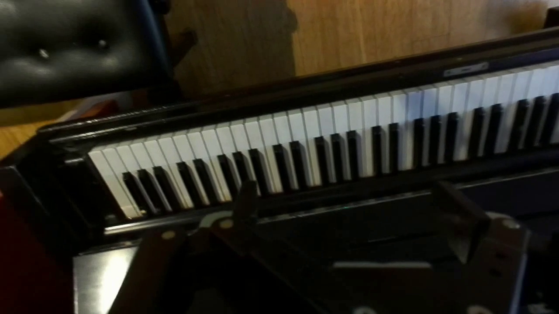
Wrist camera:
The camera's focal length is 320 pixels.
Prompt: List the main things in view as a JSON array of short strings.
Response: ["piano keyboard", "black tufted seat", "wooden floor", "dark gripper"]

Prompt: Measure how far the spot at (111, 178) and the bench at (74, 47) are from each other. In mm, please.
Response: 351

Prompt: From where this photo was taken, how far away is the spot at (358, 60)? In mm, please.
Response: 1235

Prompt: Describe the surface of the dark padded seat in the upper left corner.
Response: It is a shiny black surface with button-like tufted dimples.

Prompt: Depth of the keyboard at (329, 131) from the viewer? In mm, please.
Response: 521

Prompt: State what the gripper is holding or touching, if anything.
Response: The gripper doesn't appear to be holding anything, though its dark shape makes contact hard to judge.

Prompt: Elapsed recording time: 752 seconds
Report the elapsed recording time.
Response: 752 seconds

